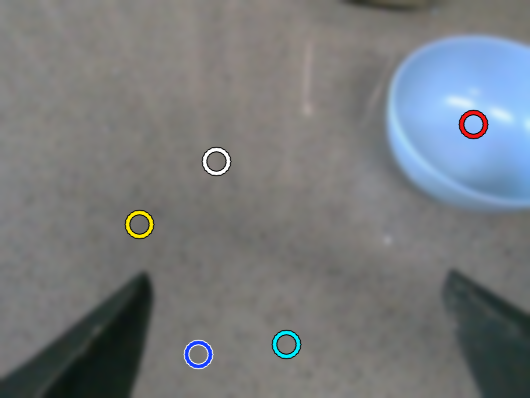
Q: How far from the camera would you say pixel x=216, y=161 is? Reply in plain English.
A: I'd say 11.1 inches.
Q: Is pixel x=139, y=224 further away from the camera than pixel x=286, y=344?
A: yes
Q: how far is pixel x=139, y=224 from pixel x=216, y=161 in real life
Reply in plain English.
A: ~3.0 inches
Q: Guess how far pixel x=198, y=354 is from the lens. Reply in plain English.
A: Looks like 8.6 inches.
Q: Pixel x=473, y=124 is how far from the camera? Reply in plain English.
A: 11.5 inches or so.
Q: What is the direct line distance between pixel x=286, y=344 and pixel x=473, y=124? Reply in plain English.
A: It comes to 9.1 inches.
